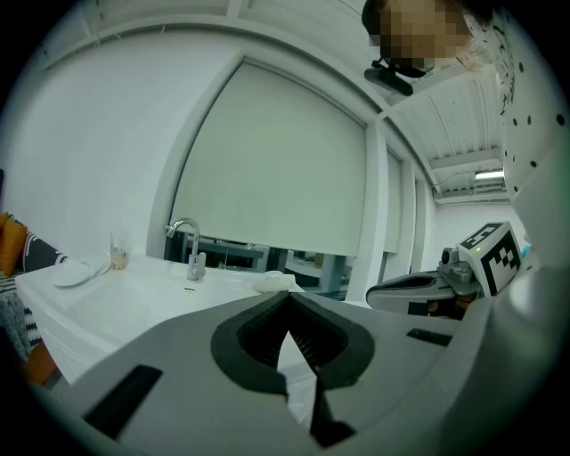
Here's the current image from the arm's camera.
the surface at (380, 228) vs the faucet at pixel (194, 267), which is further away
surface at (380, 228)
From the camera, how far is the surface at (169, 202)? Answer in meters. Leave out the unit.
0.617
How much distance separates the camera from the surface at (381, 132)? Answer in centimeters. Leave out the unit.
125.4
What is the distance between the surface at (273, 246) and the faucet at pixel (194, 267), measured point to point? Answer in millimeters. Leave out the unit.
520
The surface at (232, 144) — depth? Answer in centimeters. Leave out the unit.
76.2
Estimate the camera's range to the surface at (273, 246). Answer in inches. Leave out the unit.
35.3
